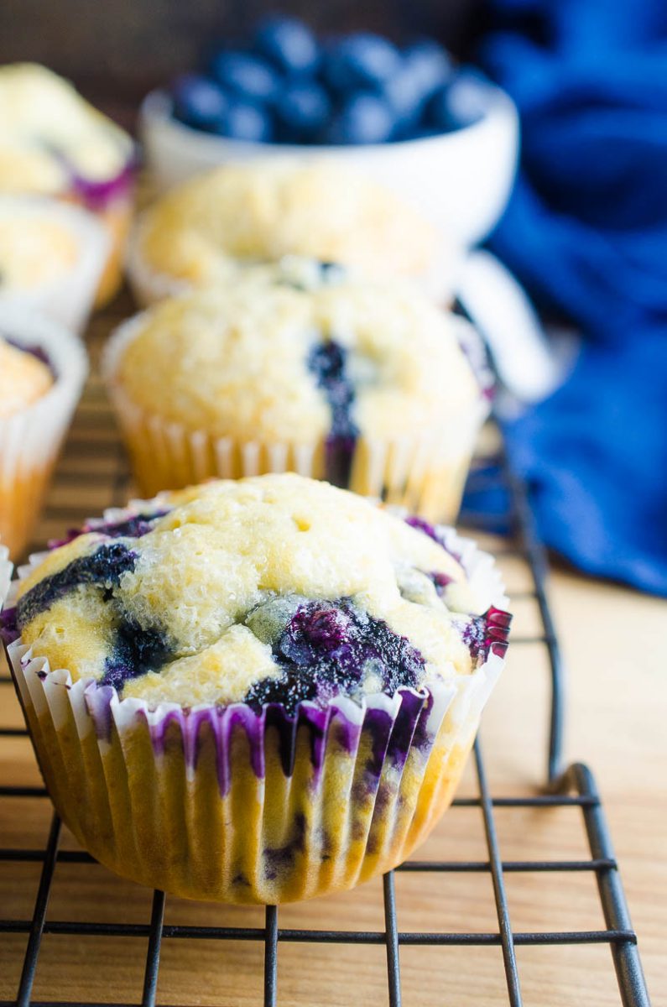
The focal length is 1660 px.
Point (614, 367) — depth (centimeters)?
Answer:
approximately 42.1cm
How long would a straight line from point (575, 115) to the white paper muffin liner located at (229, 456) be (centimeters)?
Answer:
approximately 17.8cm
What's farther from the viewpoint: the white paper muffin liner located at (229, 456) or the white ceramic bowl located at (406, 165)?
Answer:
the white ceramic bowl
